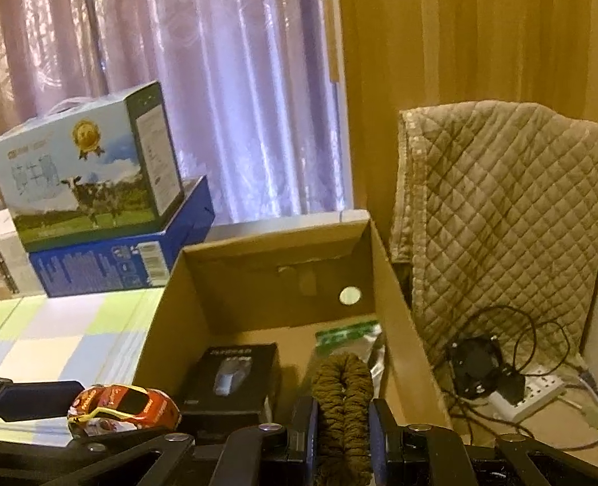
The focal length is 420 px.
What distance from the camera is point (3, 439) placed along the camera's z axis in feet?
1.331

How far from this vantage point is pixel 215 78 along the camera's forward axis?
1468 millimetres

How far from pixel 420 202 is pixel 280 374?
1.309ft

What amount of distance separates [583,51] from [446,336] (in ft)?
1.996

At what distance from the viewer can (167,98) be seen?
58.70 inches

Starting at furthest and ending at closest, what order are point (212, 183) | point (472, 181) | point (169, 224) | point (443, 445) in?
point (212, 183)
point (472, 181)
point (169, 224)
point (443, 445)

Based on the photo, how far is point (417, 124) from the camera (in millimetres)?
636

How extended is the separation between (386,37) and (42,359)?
0.711 m

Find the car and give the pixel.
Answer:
(126, 408)

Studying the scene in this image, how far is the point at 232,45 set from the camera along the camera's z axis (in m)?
1.397

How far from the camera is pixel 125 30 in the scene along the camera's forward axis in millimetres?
1363

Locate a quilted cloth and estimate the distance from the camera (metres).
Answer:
(510, 207), 0.680 metres

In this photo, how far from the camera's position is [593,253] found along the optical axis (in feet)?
2.254

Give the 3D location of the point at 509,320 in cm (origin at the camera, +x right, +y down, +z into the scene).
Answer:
(41.3, 14.3, 76.3)

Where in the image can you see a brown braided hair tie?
(343, 420)

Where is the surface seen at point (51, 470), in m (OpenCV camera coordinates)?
(-0.080, 0.066, 0.103)

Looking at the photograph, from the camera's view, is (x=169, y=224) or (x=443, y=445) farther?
(x=169, y=224)

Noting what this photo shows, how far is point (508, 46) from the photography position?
0.605 m

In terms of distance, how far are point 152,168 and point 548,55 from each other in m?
0.665

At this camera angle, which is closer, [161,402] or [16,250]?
[161,402]

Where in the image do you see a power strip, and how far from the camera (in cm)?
(538, 394), 68.2 cm
